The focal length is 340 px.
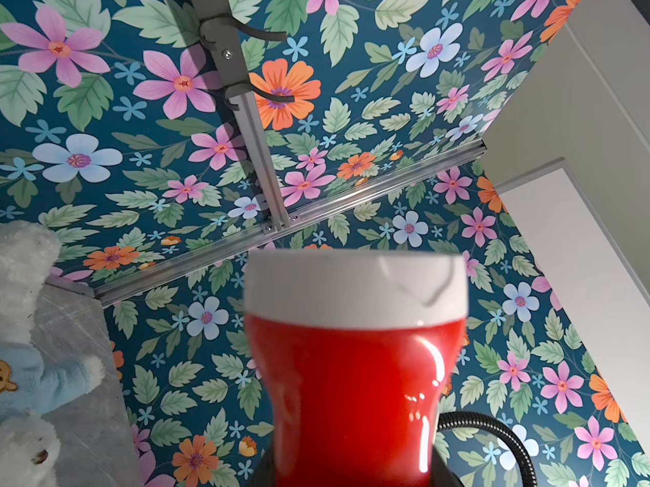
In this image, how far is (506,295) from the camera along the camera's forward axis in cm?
77.2

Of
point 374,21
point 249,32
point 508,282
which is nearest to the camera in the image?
point 249,32

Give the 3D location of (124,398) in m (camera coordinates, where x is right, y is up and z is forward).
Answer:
(-0.419, -0.311, 0.753)

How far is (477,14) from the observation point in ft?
1.50

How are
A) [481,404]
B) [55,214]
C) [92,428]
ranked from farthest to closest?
1. [481,404]
2. [92,428]
3. [55,214]

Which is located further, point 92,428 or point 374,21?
point 92,428

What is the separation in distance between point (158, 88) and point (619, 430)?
1038 millimetres

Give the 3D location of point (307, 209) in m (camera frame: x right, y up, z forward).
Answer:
(-0.038, 0.071, 0.806)

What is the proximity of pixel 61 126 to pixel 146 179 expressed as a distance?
0.430ft

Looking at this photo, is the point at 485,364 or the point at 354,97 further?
the point at 485,364

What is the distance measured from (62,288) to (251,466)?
46.9cm

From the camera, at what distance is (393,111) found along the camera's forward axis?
0.59m

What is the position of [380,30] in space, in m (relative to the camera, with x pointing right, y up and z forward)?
(0.071, 0.246, 0.436)

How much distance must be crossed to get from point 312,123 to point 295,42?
144mm

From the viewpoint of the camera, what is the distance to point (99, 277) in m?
0.75

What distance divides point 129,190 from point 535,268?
0.84 meters

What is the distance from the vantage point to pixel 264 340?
0.233 ft

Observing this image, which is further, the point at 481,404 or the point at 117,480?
the point at 481,404

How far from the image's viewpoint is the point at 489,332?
750mm

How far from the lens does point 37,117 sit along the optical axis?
38.9 centimetres

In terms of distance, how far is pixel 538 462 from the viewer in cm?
67.2

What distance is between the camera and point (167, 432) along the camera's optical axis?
0.73 m

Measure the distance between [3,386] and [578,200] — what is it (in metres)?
1.18
